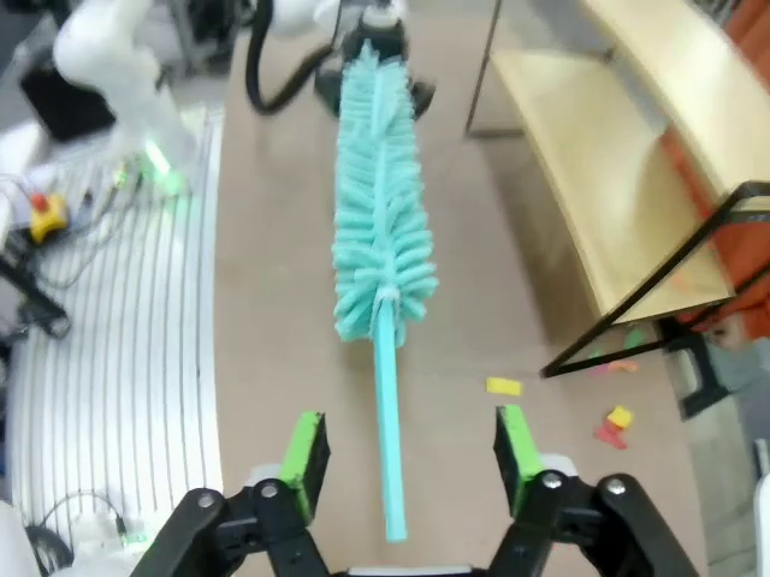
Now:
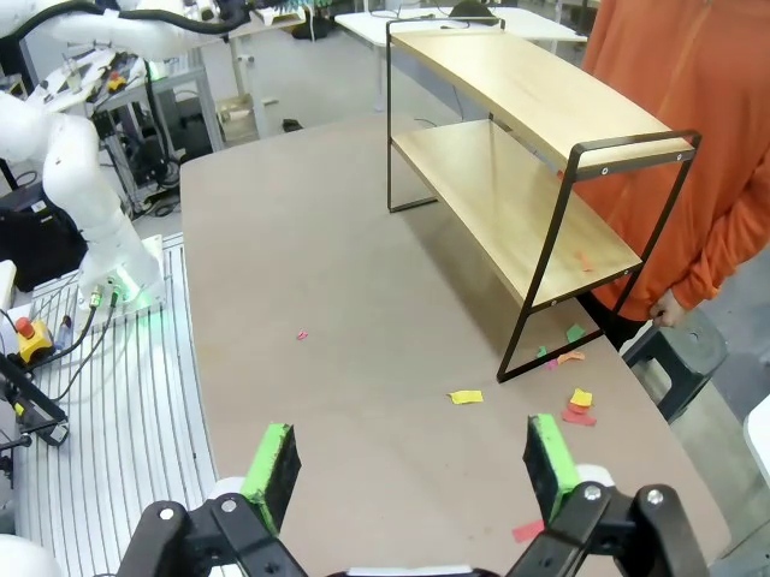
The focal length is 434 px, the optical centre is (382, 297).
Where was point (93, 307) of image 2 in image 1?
[115, 187]
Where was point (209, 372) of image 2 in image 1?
[225, 293]
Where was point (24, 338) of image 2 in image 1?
[38, 213]
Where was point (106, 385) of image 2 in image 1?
[118, 275]
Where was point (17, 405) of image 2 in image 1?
[23, 287]
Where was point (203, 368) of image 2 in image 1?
[219, 287]
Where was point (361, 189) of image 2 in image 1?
[437, 102]
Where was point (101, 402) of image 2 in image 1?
[110, 293]
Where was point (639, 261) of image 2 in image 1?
[732, 294]
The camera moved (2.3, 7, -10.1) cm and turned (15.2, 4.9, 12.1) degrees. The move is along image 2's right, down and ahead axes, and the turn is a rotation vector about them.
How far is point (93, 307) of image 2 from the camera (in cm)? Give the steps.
Match in image 1: (115, 187)
Lens distortion: too large to triangulate
Depth by eye ≈ 77.9 cm
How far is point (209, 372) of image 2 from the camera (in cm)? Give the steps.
Match in image 1: (225, 293)
Lens distortion: too large to triangulate
Depth by eye ≈ 59.9 cm
